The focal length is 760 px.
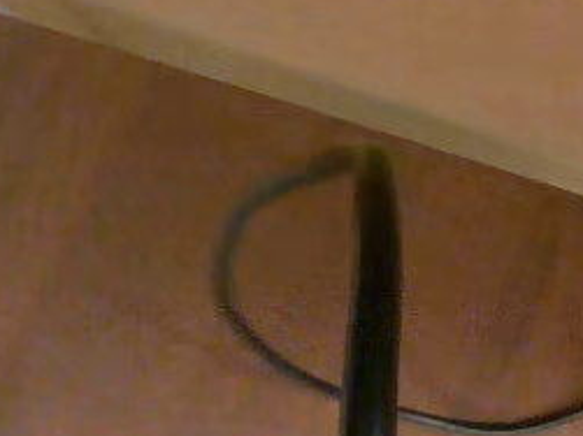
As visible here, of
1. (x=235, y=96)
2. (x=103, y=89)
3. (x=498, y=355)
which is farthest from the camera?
(x=103, y=89)

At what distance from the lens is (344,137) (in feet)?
1.44

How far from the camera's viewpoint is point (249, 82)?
464 millimetres

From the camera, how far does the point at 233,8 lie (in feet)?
1.27

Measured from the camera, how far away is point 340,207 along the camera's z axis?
0.42 metres

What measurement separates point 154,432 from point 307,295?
11.3cm

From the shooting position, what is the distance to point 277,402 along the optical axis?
399 millimetres

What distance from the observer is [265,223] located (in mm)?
436

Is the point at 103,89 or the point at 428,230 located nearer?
the point at 428,230

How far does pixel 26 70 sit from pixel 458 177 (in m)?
0.30

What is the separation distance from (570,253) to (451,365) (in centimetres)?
8.4

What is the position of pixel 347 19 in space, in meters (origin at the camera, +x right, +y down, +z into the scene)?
(0.025, -0.084, 0.327)

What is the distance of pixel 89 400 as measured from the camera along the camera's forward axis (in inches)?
17.13

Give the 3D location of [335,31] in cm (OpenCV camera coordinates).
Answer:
(2.1, -8.3, 34.5)

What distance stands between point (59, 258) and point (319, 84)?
191mm

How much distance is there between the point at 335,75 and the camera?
0.40 m

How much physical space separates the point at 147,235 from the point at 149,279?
1.09 inches

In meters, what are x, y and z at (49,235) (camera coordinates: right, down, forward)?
(-0.146, 0.012, 0.482)

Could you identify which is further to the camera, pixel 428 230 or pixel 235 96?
pixel 235 96

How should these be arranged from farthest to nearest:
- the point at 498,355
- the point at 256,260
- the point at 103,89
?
the point at 103,89 > the point at 256,260 > the point at 498,355

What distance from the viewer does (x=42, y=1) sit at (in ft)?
1.73

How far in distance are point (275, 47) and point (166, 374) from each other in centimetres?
18.8

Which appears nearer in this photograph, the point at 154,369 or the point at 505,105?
the point at 505,105
